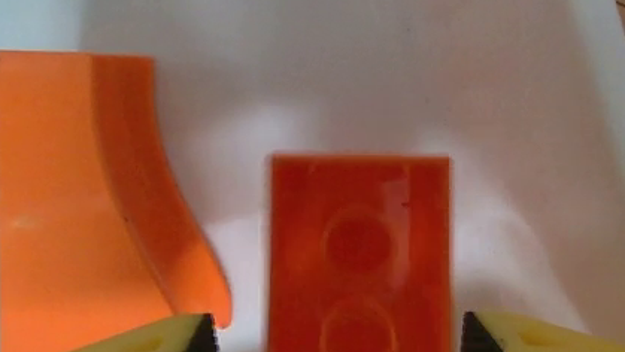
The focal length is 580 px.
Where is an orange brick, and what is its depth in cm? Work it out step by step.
Position in the image: (361, 296)
Opposite edges: (270, 300), (450, 302)
Apparent size = √((450 - 270)² + (302 - 300)²) = 180 px
True size ≈ 3.6 cm
Depth = focal length × true size / apparent size = 580 × 3.6 / 180 = 11.6 cm
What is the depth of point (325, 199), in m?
0.116
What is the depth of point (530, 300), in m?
0.139
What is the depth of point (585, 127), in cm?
7.9
